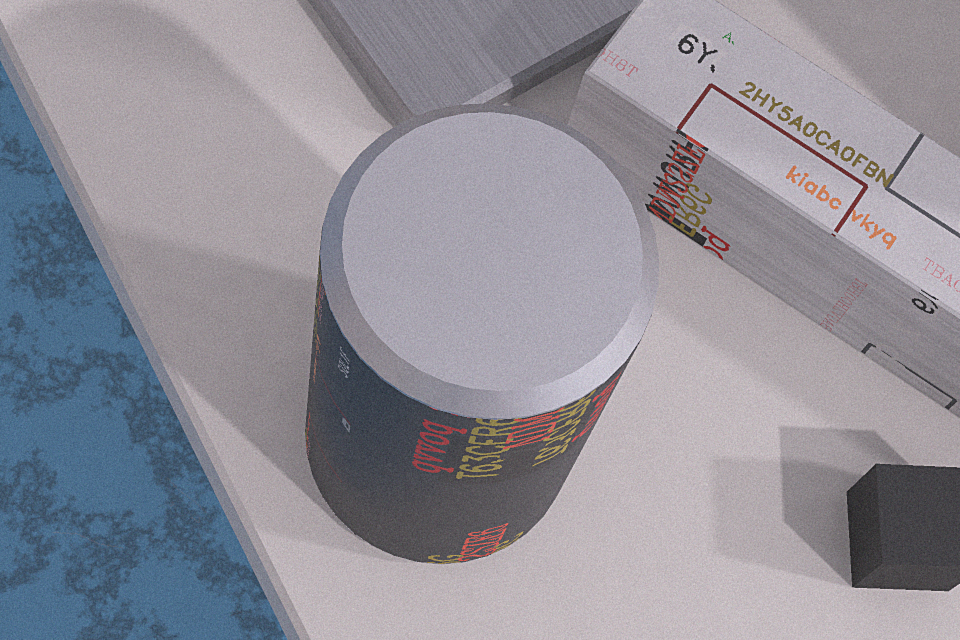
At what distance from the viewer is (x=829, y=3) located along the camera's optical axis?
538mm

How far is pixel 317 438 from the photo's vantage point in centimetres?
43.7

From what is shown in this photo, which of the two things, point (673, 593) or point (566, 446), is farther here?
point (673, 593)

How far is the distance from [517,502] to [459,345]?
2.94 inches

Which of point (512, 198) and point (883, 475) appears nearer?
point (512, 198)

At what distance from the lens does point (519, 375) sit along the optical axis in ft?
1.170

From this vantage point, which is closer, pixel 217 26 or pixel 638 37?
pixel 638 37

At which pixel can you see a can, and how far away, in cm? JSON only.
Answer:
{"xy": [470, 326], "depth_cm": 35.9}

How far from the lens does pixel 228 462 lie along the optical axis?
47.1 centimetres

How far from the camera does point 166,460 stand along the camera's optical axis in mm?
1128

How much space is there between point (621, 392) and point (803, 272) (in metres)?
0.055

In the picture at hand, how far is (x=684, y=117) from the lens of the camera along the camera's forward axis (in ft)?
1.534

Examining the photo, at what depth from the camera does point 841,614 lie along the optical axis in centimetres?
47.4

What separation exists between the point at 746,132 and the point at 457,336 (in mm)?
139

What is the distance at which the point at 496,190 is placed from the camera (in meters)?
0.370

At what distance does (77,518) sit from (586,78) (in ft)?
2.333

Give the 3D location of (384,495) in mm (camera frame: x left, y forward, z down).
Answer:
(21, 420, 39)

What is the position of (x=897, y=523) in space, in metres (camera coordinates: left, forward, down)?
(-0.100, 0.458, 0.049)
